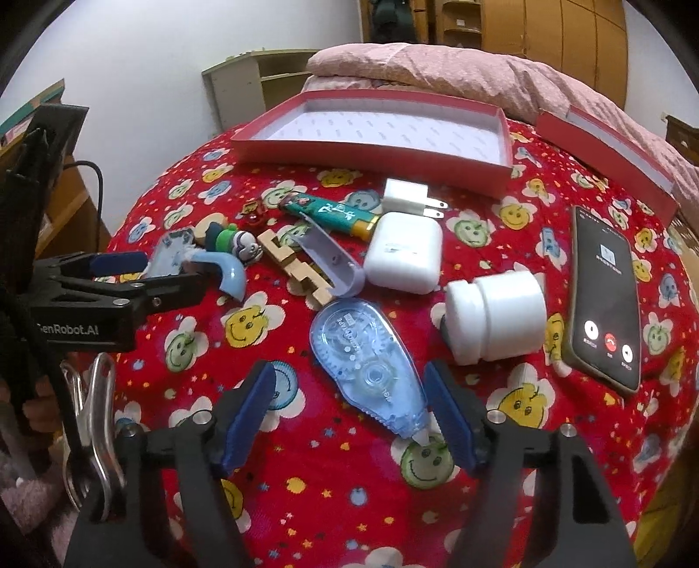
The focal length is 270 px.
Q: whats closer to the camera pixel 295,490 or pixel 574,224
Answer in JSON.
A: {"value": "pixel 295,490"}
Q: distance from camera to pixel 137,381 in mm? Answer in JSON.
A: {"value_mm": 132}
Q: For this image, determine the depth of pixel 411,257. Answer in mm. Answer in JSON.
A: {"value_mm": 142}
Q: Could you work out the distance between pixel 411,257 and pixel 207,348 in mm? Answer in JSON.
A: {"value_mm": 132}
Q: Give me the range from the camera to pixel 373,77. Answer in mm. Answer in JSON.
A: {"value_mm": 633}
